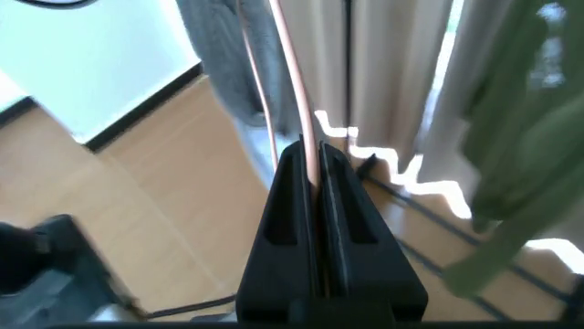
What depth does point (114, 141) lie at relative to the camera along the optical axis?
1.78 meters

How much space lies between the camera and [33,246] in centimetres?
40.6

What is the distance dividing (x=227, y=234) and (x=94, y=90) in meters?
1.21

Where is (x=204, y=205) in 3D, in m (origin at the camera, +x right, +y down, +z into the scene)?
(-0.402, 0.186, 1.378)

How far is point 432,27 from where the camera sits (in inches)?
25.36

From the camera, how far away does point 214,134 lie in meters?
1.58

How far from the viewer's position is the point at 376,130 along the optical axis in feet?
3.47

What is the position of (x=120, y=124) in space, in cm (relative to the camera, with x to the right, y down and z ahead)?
(-107.6, -25.7, 185.1)

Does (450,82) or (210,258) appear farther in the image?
(210,258)

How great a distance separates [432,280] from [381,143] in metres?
0.49

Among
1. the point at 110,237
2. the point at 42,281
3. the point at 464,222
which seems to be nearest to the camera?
the point at 42,281

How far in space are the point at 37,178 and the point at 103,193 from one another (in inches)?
20.50

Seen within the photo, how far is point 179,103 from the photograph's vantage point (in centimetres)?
179.4

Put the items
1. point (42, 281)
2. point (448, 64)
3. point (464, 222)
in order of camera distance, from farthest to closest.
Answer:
point (464, 222)
point (448, 64)
point (42, 281)

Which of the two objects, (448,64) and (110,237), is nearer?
(448,64)

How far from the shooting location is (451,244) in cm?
94.4

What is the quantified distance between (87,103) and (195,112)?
0.63 metres

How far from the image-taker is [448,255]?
3.056ft

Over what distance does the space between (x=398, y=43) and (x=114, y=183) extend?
1.55 metres

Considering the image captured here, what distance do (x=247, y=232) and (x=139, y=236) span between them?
54.4 cm

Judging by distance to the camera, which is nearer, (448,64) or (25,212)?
(448,64)

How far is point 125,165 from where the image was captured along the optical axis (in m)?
1.65

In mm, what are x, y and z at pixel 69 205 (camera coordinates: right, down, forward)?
(-1186, 214, 1559)
